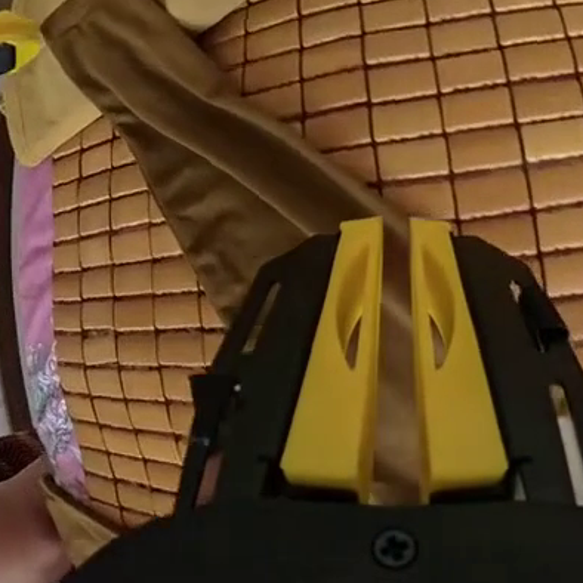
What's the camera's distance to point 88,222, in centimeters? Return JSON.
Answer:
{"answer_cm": 33}
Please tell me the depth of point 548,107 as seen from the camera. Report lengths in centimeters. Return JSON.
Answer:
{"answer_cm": 19}
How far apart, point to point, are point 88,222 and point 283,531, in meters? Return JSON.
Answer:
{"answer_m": 0.34}
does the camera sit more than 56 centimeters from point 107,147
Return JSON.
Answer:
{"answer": false}
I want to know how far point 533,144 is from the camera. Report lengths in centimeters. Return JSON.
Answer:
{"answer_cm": 19}
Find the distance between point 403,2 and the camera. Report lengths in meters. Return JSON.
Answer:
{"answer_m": 0.22}
